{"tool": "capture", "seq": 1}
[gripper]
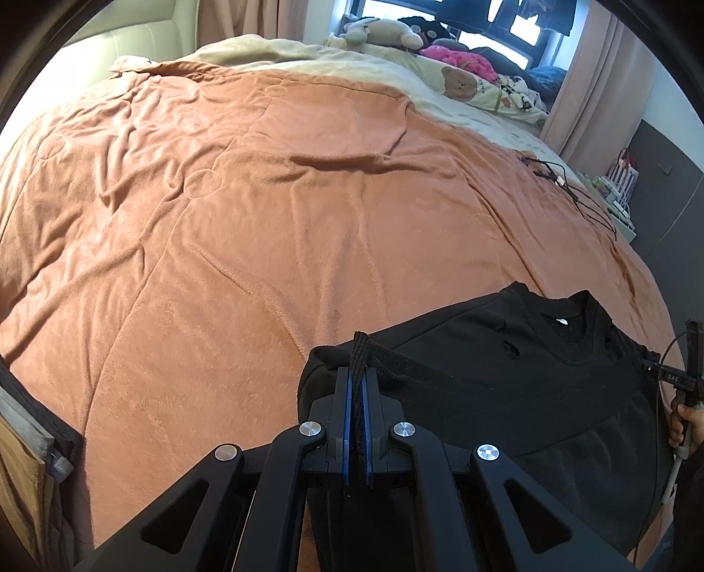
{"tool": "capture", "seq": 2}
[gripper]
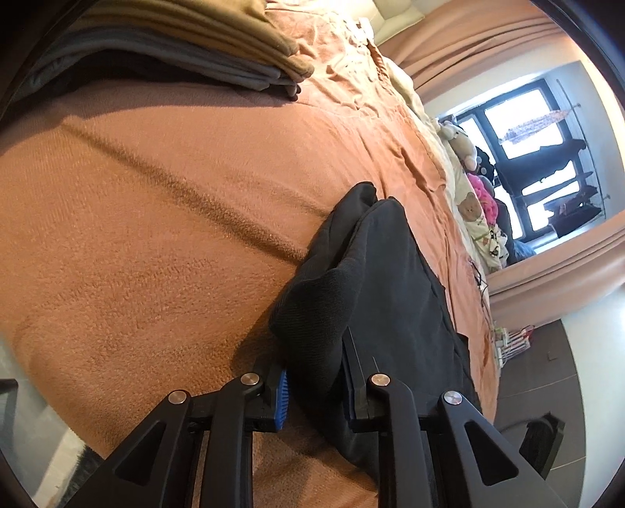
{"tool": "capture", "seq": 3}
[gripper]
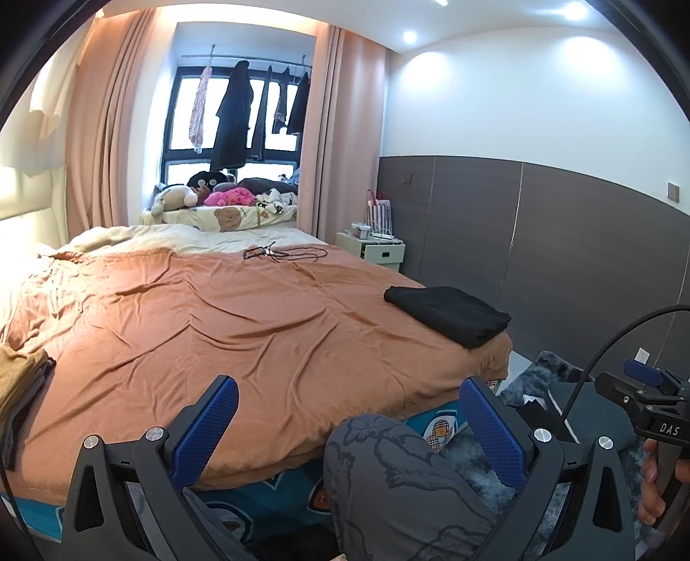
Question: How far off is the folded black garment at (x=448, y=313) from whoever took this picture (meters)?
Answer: 0.667 m

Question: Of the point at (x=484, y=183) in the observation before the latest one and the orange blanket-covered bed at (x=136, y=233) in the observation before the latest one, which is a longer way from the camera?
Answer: the point at (x=484, y=183) in the observation before the latest one

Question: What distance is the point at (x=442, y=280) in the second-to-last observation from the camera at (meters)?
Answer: 0.496 m

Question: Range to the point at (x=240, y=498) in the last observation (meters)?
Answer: 0.298 m

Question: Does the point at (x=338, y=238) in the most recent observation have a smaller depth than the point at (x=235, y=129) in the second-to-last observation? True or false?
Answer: false

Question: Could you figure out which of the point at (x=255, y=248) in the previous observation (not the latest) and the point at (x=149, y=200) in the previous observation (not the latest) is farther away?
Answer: the point at (x=255, y=248) in the previous observation (not the latest)

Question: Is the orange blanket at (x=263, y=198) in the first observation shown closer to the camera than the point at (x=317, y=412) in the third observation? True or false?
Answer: true

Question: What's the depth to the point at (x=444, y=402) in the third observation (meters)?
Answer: 0.504 m

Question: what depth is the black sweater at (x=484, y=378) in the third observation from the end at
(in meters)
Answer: 0.193 m

